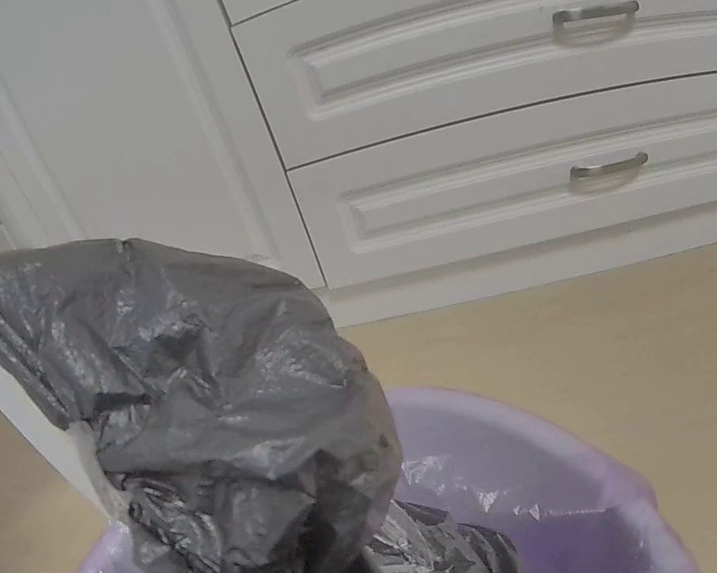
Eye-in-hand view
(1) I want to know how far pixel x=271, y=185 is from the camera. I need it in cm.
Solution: approx. 50.7 cm
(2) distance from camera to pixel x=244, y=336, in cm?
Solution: approx. 6.1 cm
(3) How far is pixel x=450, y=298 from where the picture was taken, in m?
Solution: approx. 0.615 m
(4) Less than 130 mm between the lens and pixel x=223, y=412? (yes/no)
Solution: yes
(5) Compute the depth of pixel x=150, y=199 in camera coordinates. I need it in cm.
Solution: approx. 51.1 cm
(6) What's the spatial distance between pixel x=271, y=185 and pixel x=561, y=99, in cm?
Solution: approx. 36.7 cm
